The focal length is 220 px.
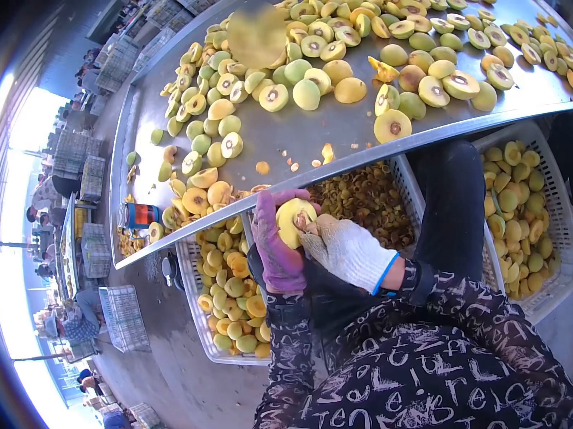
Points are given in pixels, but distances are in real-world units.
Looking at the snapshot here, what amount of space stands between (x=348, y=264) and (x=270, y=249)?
0.097m

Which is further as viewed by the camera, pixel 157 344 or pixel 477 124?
pixel 157 344

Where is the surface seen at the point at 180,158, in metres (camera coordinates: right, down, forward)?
(-0.319, -0.166, 0.588)

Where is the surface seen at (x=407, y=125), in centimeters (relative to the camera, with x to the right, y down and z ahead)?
(19.5, -15.0, 30.2)

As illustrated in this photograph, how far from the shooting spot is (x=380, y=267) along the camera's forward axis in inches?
9.02

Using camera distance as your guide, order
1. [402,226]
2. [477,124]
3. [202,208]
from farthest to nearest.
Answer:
[402,226]
[202,208]
[477,124]

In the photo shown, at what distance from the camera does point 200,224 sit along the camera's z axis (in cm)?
45.3

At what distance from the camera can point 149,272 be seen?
119.3 centimetres

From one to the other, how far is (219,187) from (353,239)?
0.322m

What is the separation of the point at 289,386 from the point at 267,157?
16.63 inches

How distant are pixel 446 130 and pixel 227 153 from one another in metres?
0.430

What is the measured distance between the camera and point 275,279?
286mm

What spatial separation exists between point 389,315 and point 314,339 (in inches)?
5.10

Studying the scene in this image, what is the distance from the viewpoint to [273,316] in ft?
0.975

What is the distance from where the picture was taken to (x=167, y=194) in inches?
24.11

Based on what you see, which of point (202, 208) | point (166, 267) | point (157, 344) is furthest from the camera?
point (157, 344)

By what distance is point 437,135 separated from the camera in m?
0.264

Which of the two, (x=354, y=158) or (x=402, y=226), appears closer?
(x=354, y=158)

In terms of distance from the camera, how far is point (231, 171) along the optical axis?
1.623ft

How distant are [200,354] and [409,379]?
1.228 m

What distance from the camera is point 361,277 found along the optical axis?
23.8 centimetres

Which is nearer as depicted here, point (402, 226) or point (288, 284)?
point (288, 284)

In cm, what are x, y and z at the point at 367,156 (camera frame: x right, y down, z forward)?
(12.1, -9.0, 30.9)
